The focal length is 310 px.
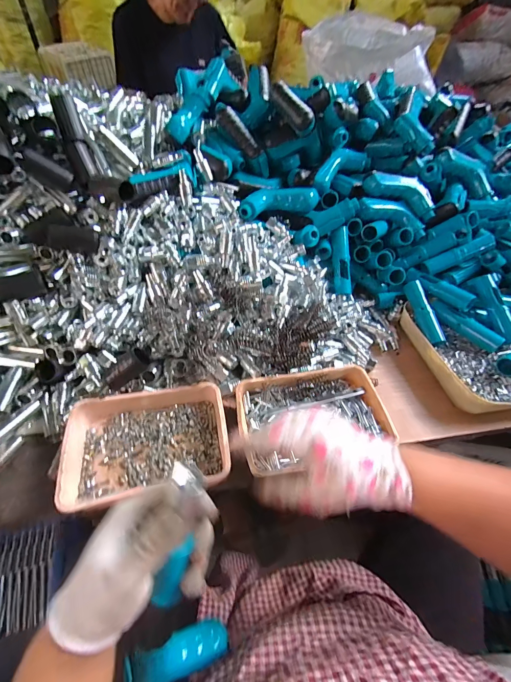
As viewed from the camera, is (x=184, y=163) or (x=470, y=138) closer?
(x=184, y=163)

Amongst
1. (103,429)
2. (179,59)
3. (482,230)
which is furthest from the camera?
(179,59)

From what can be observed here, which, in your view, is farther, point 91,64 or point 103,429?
point 91,64

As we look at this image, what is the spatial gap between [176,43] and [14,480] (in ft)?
5.215

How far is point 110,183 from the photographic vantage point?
1.486 feet

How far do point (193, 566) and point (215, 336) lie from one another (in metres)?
0.288

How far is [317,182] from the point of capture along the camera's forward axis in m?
0.582

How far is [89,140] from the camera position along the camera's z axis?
19.22 inches

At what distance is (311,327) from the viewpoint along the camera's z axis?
504 mm

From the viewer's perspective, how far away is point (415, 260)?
58.6 centimetres

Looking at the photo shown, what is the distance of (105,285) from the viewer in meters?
0.464

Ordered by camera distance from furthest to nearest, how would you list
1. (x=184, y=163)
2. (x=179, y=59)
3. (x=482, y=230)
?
(x=179, y=59) > (x=482, y=230) > (x=184, y=163)

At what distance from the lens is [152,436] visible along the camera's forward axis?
0.437 metres

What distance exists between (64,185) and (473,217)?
0.714 metres

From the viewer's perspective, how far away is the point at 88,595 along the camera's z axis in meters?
0.207

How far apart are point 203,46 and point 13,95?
123.2 centimetres

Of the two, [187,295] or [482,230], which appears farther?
[482,230]

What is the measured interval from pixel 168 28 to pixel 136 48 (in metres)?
0.152

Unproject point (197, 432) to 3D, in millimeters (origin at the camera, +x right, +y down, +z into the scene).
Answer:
(-83, 130, 447)

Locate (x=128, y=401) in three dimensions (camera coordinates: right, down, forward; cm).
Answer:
(-17.8, 8.5, 43.8)

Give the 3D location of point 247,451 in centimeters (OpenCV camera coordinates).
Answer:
(-1.1, 14.0, 39.7)

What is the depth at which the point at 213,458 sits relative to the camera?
421 millimetres

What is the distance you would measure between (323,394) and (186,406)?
20.6cm
